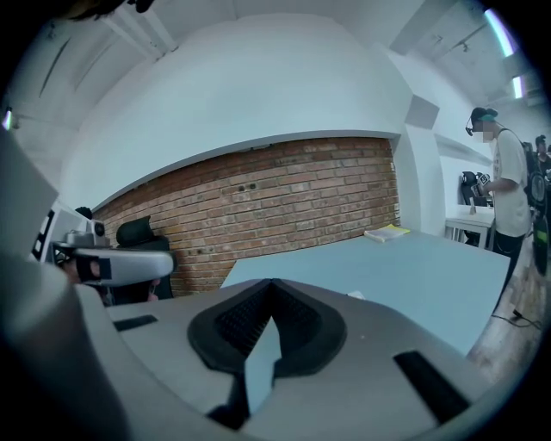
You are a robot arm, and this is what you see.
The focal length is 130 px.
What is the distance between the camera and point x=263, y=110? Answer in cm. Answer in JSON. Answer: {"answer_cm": 59}
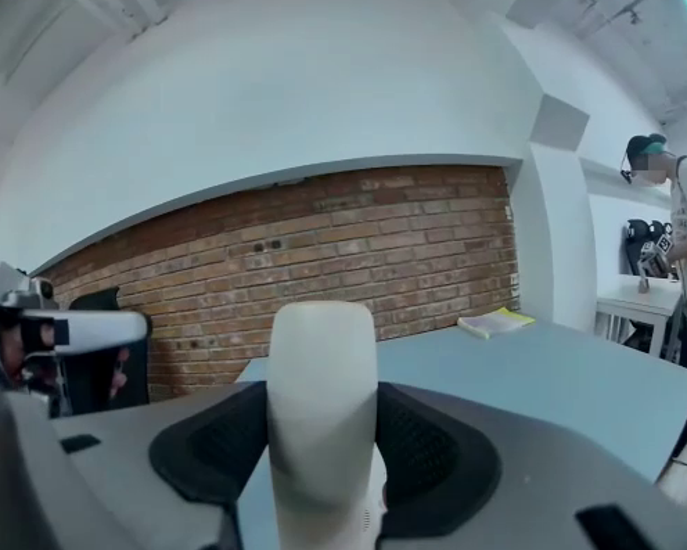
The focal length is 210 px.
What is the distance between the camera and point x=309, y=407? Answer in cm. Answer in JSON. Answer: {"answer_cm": 8}
